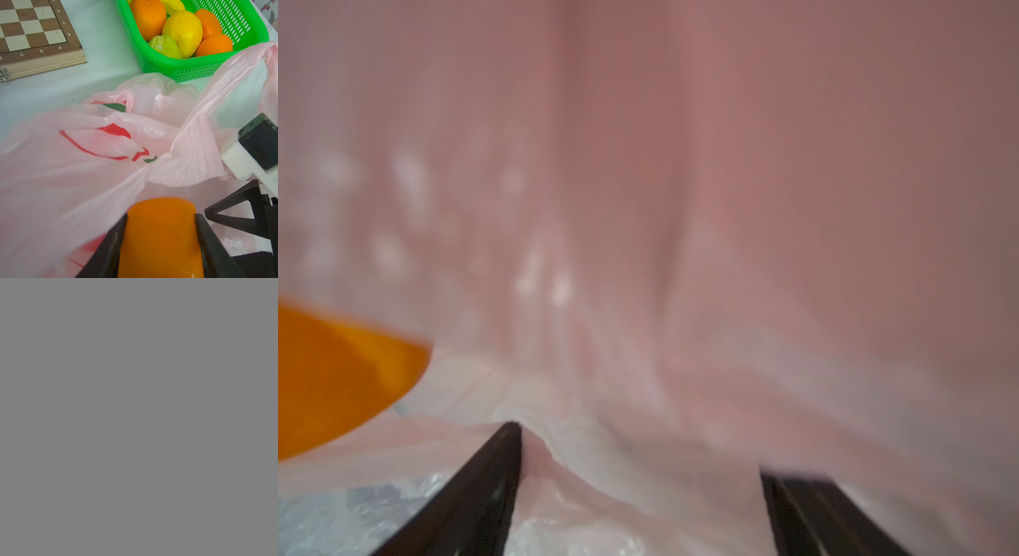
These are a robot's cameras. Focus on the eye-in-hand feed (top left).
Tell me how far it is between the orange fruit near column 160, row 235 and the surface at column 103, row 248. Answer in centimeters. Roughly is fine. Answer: 3 cm
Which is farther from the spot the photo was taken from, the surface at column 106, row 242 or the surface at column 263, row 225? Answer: the surface at column 263, row 225
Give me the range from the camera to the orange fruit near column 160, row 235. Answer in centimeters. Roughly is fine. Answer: 8 cm
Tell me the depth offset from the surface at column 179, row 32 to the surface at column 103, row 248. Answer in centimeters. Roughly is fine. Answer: -19 cm
